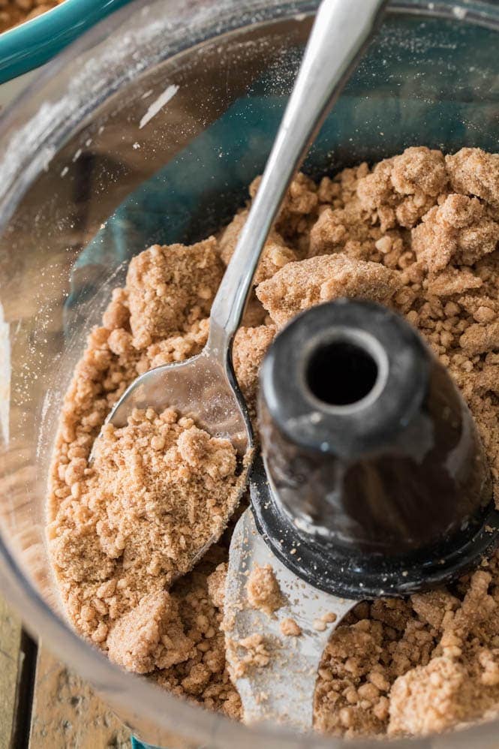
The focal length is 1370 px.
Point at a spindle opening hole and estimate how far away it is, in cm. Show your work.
Pixel: (341, 373)
Endpoints: (305, 374), (377, 371)
Size in pixels = sqrt((377 - 305)^2 + (374 - 371)^2) = 72 px
Actual size: about 1.8 cm
Depth = focal length * actual size / size in pixels = 1370 * 1.8 / 72 = 34.2 cm
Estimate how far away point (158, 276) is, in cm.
44.6
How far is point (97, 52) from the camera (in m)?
0.399
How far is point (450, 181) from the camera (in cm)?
43.8
